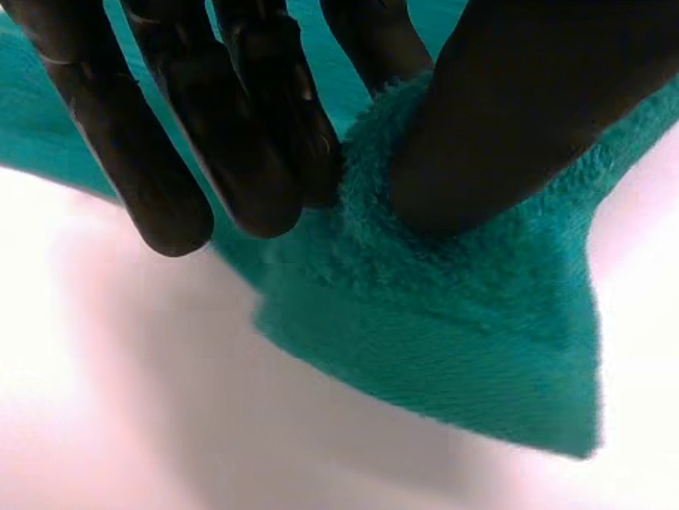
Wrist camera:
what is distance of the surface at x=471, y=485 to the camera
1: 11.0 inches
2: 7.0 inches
2
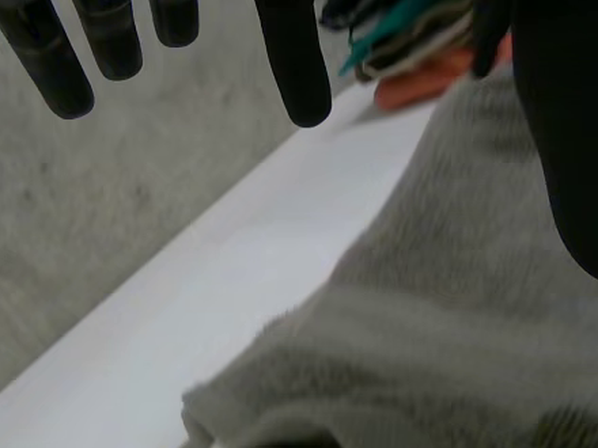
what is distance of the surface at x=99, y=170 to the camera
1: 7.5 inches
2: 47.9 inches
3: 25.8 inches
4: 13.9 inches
3
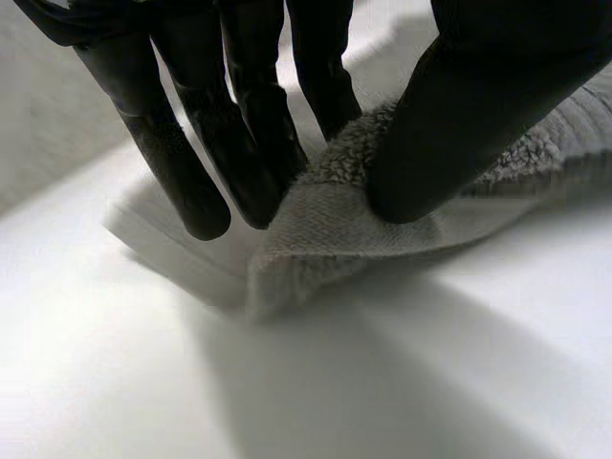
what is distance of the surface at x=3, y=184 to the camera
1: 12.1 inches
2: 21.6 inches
2
